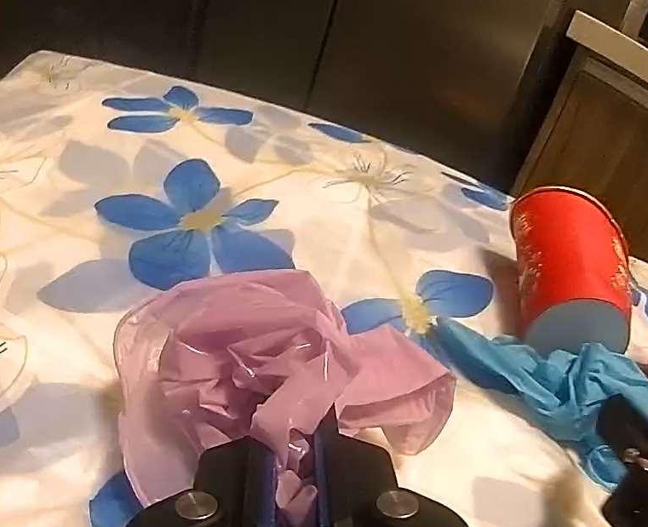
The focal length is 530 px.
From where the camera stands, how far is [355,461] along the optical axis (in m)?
0.091

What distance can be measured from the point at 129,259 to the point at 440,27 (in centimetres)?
69.7

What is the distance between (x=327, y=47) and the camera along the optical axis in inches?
34.74

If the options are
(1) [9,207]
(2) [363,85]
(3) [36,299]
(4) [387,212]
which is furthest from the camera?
(2) [363,85]

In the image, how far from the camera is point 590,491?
18.2 centimetres

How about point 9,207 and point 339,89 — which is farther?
point 339,89

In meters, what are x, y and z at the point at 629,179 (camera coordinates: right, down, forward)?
(0.503, -0.140, 0.754)

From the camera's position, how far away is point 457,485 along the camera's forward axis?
17.2 cm

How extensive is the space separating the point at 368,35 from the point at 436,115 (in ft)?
0.589

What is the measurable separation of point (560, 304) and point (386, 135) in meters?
0.707

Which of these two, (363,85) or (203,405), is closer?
(203,405)

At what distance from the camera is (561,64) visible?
76.8 centimetres

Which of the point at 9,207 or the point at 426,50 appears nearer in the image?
the point at 9,207

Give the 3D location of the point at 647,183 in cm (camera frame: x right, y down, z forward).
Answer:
(52.9, -13.2, 73.6)

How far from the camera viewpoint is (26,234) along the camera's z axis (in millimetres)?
198

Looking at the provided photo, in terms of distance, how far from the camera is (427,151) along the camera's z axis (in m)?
0.842

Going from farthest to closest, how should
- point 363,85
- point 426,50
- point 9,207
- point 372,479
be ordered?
point 363,85 → point 426,50 → point 9,207 → point 372,479

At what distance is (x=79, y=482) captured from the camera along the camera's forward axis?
5.05 inches

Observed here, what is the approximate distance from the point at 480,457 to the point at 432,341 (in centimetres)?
5.9

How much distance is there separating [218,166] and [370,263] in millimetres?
103

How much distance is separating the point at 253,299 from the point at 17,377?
0.087 m

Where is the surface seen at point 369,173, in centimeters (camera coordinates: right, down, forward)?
(3.0, -5.9, 34.0)

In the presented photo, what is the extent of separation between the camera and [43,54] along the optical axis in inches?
15.37
